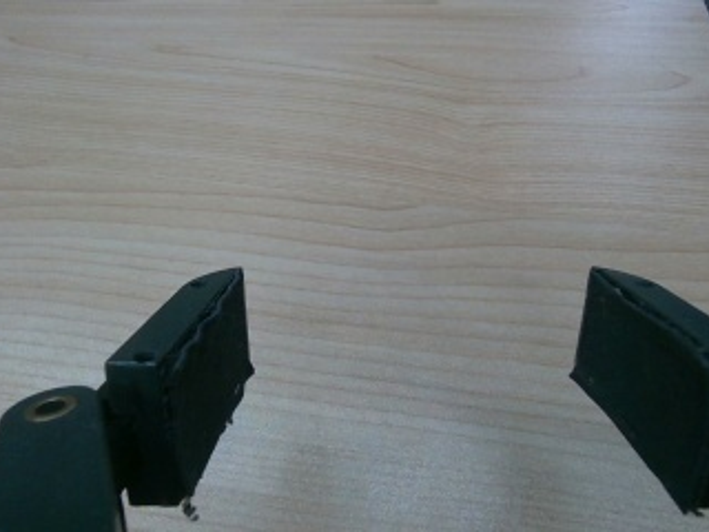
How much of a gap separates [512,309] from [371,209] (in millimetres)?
60

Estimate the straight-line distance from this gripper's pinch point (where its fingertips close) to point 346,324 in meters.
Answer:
0.037

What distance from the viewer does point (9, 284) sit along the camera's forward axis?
0.538 ft

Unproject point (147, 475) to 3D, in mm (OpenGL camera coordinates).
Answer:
(-29, -29, -68)

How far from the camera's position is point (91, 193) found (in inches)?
7.39

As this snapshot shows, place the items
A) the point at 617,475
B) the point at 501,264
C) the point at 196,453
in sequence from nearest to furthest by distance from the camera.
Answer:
the point at 196,453
the point at 617,475
the point at 501,264

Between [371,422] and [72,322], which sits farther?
[72,322]

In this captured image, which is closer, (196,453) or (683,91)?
(196,453)

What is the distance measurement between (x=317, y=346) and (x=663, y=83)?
0.186 m

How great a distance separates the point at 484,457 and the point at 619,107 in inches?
6.14

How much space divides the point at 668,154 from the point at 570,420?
11.6 cm

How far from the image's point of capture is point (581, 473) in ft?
0.373

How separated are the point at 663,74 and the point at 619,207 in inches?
3.48

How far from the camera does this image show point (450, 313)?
0.143 m

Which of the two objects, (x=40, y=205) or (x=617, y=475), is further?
(x=40, y=205)

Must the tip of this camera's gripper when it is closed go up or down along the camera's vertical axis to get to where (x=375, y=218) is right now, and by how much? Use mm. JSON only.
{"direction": "up", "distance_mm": 23}

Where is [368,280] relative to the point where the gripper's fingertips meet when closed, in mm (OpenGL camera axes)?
(-8, 2, -41)

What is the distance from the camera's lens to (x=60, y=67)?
247 mm

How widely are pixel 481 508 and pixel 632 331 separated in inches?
2.34

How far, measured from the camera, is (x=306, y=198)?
0.579 feet

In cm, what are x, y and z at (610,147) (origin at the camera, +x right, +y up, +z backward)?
(9.8, 4.5, -18.0)

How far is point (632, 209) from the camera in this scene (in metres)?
0.161

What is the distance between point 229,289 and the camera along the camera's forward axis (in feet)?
0.290

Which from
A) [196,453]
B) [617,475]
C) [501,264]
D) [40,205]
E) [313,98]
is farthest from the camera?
[313,98]

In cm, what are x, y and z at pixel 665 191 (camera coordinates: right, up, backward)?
(11.0, 2.6, -16.4)

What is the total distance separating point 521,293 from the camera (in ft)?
0.476

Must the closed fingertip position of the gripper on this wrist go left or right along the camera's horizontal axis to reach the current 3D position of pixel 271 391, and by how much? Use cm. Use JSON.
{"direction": "left", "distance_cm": 3.6}
